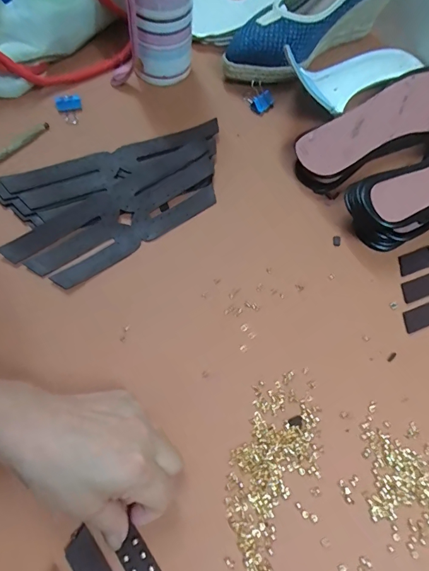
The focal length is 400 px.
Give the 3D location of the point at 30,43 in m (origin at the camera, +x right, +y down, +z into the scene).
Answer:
(-0.196, -0.258, 0.423)

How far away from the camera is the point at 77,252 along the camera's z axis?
36.2cm

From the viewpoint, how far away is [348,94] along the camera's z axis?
0.451m

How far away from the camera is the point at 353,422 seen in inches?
12.54

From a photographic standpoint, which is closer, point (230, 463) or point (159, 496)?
point (159, 496)

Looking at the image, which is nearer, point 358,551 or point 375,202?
point 358,551

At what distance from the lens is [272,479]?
298 millimetres

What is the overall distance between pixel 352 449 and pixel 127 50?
0.450 metres

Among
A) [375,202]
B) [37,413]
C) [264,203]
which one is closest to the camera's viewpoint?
[37,413]

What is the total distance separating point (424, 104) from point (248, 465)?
1.326 ft

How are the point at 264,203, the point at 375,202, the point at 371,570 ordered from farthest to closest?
the point at 264,203
the point at 375,202
the point at 371,570

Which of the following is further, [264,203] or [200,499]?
[264,203]

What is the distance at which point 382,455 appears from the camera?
0.310 metres

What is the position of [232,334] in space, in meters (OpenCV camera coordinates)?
(0.015, 0.042, 0.339)

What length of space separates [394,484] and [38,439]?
257 millimetres

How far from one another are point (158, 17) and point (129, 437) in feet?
1.219

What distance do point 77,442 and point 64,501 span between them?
0.113ft

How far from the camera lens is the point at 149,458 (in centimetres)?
24.6

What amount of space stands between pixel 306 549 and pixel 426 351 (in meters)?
0.187

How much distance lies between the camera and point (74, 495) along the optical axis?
232 mm

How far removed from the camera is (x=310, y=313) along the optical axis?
0.354m

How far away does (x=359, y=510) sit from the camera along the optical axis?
0.294 metres

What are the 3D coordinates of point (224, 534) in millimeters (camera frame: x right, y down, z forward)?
(7, 176, 281)
